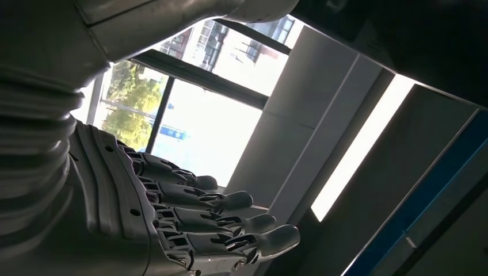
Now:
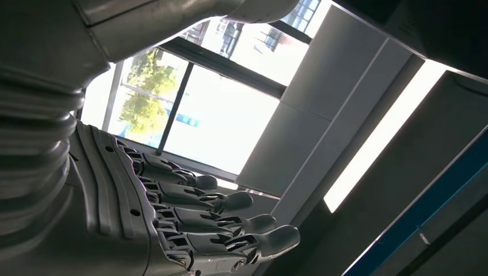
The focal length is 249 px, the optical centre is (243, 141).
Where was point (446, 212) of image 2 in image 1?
[430, 215]
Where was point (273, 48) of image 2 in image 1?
[255, 58]
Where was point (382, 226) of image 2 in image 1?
[370, 231]
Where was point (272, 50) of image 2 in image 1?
[254, 61]
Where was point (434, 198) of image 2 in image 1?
[417, 202]
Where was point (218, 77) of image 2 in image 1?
[201, 90]
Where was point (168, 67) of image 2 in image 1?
[151, 80]
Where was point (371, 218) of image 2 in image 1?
[359, 224]
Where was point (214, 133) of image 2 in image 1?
[199, 145]
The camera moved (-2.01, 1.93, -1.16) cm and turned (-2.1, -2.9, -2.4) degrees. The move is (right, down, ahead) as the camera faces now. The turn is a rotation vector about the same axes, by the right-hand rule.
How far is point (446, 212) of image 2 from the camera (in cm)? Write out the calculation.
Match in image 1: (430, 215)
Lens distortion: small
Corrected for the turn = (430, 215) rotated by (2.1, 2.9, 2.4) degrees = (445, 216)
Disparity in y = 216 − 212 = 4 px, too small to triangulate
Estimated depth ≈ 144.6 cm
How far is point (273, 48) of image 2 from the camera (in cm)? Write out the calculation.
Match in image 1: (255, 58)
Lens distortion: small
Corrected for the turn = (255, 58) rotated by (2.1, 2.9, 2.4) degrees = (272, 48)
Disparity in x = 272 − 273 = -1 px, too small to triangulate
Estimated depth ≈ 230.3 cm
